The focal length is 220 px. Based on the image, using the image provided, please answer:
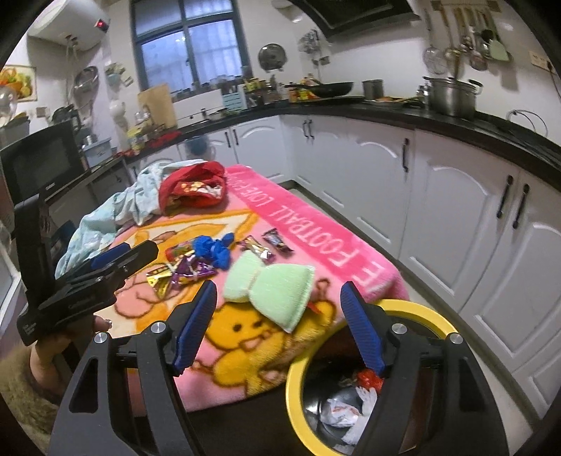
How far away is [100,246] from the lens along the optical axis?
511 millimetres

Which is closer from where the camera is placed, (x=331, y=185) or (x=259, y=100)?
(x=331, y=185)

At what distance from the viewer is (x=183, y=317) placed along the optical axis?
88 mm

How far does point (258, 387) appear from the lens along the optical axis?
0.728ft

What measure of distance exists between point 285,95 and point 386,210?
5.467 ft

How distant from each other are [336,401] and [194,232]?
0.51m

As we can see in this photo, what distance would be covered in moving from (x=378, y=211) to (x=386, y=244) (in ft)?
0.54

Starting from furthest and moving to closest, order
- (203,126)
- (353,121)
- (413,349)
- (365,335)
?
(203,126), (353,121), (365,335), (413,349)

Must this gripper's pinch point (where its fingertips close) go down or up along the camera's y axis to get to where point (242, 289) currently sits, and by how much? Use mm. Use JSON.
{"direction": "down", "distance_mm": 43}

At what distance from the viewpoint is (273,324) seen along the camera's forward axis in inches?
10.37

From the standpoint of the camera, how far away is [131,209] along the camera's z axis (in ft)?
1.85

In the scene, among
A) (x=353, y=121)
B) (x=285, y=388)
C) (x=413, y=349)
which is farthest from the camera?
(x=353, y=121)

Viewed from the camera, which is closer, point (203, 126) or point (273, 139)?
point (203, 126)

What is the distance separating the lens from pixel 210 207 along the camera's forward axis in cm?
59.3

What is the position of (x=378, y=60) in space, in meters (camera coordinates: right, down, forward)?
(0.669, -1.129, 0.983)

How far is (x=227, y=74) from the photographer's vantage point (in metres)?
1.76

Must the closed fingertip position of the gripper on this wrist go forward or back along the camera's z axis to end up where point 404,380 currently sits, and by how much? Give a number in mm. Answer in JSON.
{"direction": "back", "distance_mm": 78}

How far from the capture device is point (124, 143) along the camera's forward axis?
4.867 ft

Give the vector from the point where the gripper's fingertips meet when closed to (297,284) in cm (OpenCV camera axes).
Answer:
(2.2, 3.0, 13.0)

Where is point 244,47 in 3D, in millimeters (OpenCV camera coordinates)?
(-353, -1878, 1599)

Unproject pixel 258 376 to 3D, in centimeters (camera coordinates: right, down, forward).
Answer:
(-2.5, 18.6, 22.8)

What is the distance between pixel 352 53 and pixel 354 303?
180.6 centimetres

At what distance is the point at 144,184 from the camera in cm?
61.3

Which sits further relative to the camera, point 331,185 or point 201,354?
point 331,185

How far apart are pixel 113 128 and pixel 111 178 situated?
505mm

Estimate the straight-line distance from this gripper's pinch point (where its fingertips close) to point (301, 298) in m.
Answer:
0.14

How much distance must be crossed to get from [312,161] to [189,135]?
0.92 meters
